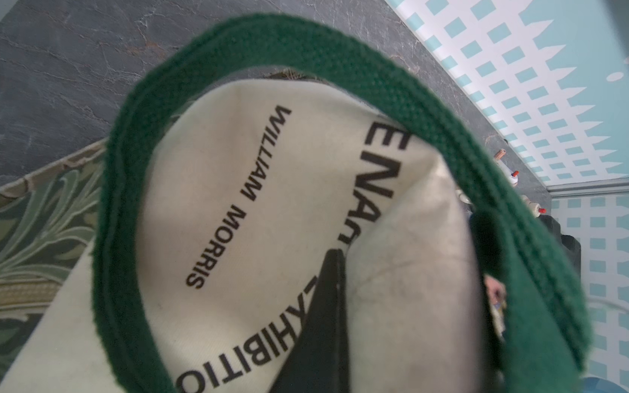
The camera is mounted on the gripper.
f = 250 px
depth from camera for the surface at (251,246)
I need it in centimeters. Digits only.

10.8

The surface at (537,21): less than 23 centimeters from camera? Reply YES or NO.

NO

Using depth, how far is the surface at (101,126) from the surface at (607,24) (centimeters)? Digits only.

72.2

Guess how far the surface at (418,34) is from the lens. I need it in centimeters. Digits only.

49.2

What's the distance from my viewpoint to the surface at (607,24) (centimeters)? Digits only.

40.2

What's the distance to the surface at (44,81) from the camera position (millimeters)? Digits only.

222

